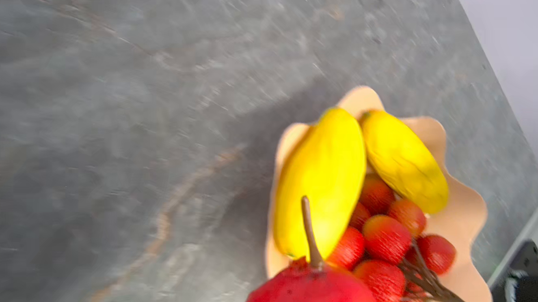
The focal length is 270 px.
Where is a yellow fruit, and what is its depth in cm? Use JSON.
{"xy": [325, 168], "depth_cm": 19.3}
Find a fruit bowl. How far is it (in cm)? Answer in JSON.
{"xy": [457, 223], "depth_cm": 30.7}
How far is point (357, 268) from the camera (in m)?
0.22
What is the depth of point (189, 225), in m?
0.23
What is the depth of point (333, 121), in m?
0.22
